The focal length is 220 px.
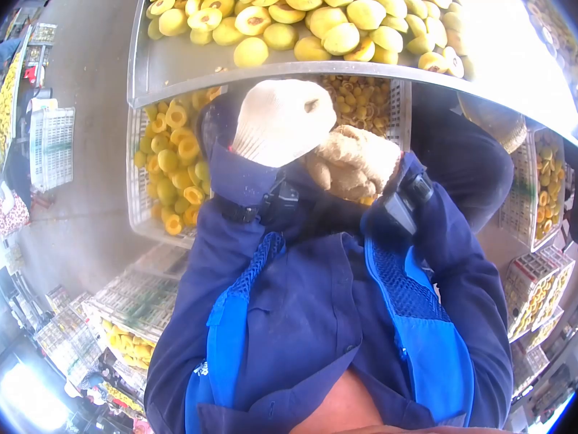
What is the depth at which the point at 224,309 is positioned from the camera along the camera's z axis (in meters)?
0.222

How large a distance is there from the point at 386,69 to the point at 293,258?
0.335m

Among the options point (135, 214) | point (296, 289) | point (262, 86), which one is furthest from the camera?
point (135, 214)

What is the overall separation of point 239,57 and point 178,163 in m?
0.393

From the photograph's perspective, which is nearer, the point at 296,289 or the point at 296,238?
the point at 296,289

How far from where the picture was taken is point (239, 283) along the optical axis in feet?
0.862

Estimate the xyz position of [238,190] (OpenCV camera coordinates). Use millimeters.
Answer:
(-54, -28, 236)

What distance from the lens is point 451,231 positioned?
0.256 meters

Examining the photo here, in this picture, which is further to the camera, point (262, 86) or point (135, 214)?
point (135, 214)

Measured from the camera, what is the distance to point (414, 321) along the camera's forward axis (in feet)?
0.607

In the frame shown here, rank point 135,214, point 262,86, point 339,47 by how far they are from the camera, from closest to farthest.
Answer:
1. point 262,86
2. point 339,47
3. point 135,214

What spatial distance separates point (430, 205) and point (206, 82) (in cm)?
40.7

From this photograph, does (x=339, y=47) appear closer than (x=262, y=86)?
No

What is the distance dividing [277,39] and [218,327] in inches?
17.29

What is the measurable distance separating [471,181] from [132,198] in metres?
0.931

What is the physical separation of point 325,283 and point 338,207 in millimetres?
169

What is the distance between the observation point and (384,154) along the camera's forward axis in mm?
263

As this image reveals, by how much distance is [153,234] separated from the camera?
0.657m

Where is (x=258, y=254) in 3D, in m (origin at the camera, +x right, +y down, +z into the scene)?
(-0.046, 0.056, 0.330)

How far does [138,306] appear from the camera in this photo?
1.692ft

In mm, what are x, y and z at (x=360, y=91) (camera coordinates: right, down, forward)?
(207, -360, 543)

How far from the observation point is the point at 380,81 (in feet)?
1.736

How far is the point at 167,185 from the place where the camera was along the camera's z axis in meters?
0.663
